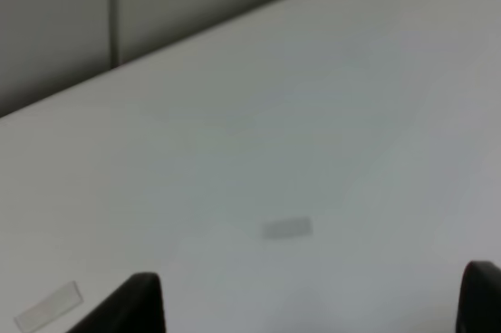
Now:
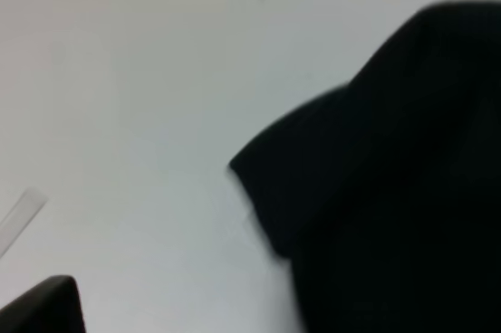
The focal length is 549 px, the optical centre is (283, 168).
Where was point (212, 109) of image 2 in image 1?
out of view
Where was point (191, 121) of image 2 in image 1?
out of view
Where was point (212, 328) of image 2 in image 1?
out of view
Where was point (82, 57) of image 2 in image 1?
out of view
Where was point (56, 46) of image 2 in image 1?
out of view
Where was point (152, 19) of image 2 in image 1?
out of view
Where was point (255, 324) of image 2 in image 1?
out of view
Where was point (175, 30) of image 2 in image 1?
out of view
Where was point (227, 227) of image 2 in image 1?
out of view
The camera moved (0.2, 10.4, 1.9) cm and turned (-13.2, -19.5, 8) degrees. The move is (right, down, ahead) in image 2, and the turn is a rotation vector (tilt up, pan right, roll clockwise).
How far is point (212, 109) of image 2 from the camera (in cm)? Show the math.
Same point in image 1: out of view, so can't triangulate
Estimated depth ≈ 25.2 cm
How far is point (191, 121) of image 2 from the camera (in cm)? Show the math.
Same point in image 1: out of view, so can't triangulate
Estimated depth ≈ 25.1 cm
